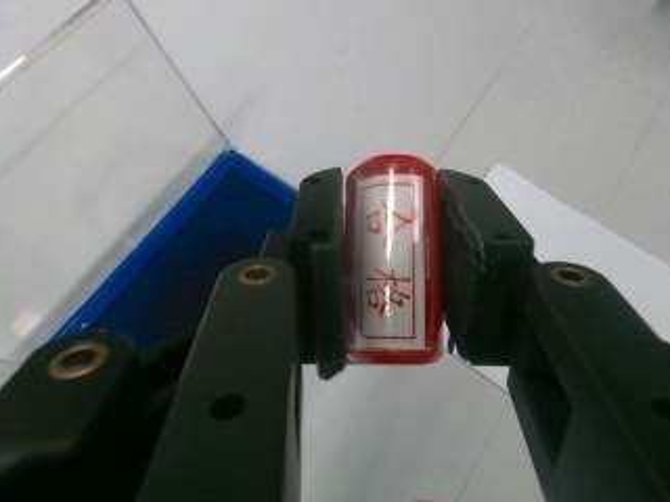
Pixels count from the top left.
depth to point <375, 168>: 4.1 inches
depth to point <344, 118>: 10.1 inches
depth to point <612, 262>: 8.8 inches
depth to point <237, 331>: 2.6 inches
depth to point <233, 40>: 10.8 inches
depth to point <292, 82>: 10.4 inches
